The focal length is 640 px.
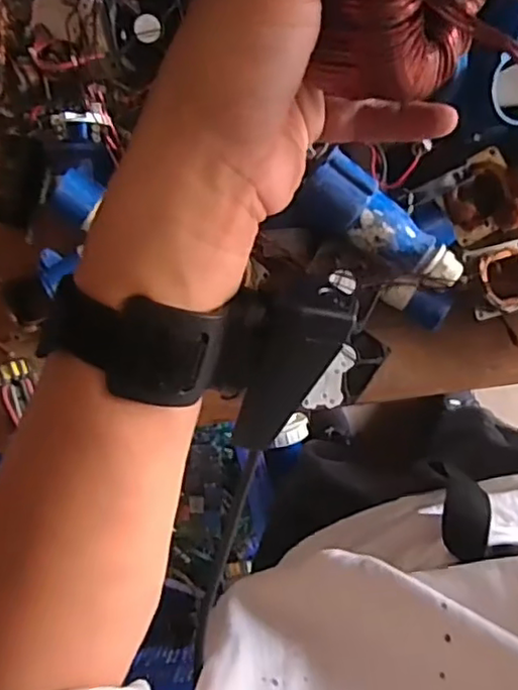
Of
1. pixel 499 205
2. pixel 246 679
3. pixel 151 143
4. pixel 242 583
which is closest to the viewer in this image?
pixel 151 143

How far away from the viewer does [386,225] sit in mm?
646

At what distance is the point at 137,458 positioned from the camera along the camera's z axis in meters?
0.228

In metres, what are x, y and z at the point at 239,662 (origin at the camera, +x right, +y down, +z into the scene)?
(-0.010, 0.160, 0.324)

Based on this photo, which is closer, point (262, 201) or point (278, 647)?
point (262, 201)

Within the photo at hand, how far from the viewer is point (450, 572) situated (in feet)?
1.277

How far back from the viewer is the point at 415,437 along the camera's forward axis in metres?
1.334

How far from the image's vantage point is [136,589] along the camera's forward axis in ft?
0.870

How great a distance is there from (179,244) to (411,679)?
0.250 m

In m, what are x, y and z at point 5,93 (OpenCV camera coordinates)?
(-0.307, -0.306, 0.764)

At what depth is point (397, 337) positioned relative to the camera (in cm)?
72.9

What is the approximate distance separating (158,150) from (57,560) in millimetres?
146

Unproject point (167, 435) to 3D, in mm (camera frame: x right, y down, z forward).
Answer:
(-34, 33, 233)

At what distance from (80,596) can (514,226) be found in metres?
0.600

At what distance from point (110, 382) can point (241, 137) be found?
91mm

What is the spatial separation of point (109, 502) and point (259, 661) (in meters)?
0.157

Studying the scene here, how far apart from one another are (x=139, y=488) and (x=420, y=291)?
52.0cm

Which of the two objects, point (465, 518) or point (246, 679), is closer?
point (246, 679)

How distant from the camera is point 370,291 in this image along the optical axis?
0.704 m

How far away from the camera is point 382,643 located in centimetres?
33.9

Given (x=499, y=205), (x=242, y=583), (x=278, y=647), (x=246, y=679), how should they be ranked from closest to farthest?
(x=246, y=679) < (x=278, y=647) < (x=242, y=583) < (x=499, y=205)

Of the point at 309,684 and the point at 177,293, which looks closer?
the point at 177,293

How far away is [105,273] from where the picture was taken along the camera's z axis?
205 millimetres
